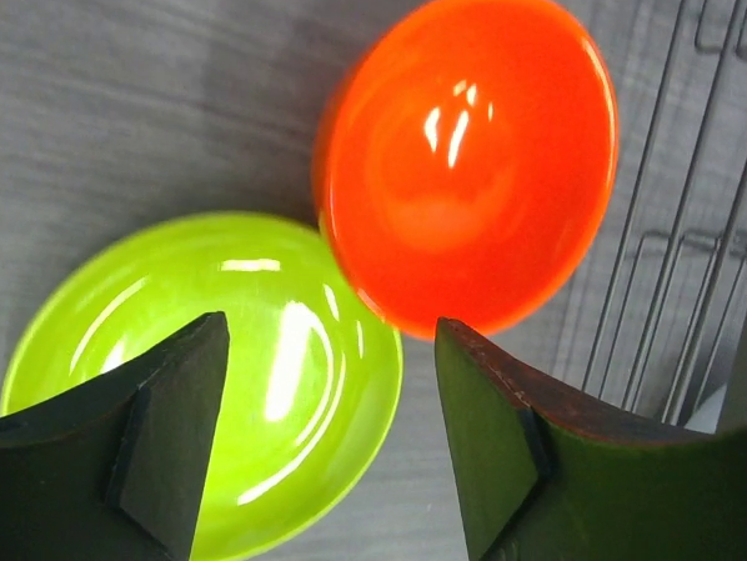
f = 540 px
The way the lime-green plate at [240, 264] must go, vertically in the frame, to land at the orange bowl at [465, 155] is up.
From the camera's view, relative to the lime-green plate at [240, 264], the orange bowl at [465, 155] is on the right.
